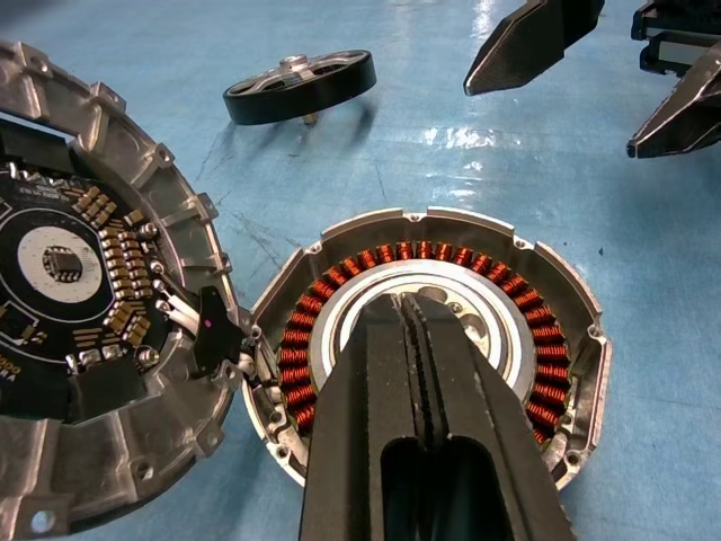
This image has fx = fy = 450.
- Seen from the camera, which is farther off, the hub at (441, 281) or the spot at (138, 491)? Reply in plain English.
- Between the hub at (441, 281) and the spot at (138, 491), the object deeper in the scene is the hub at (441, 281).
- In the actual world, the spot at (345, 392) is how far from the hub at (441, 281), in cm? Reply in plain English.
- The real-world distance between the spot at (345, 392) and the hub at (441, 281) is approximately 7.3 cm.
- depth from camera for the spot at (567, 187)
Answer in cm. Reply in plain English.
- The depth at the spot at (567, 187) is 20.1 cm.
